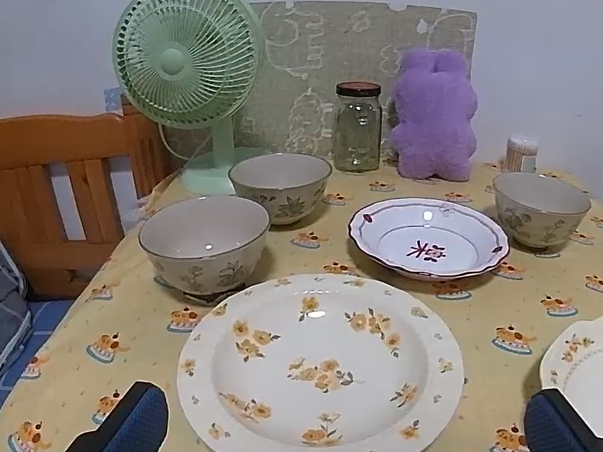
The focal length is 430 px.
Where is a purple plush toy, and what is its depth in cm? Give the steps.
Location: (437, 102)
Edges: (396, 112), (472, 116)
Size in the image = sqrt((472 - 396)^2 + (116 - 112)^2) = 76 px
Real size ≈ 12.2 cm
Depth = focal length * real size / size in the image = 430 * 12.2 / 76 = 69.0 cm
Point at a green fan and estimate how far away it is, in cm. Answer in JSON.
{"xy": [186, 39], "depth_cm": 46.0}
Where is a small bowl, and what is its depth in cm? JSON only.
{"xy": [288, 191], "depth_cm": 47.4}
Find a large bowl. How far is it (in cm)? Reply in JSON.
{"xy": [218, 255], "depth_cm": 34.6}
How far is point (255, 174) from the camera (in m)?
0.549
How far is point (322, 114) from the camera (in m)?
0.740
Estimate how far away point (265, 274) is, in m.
0.450
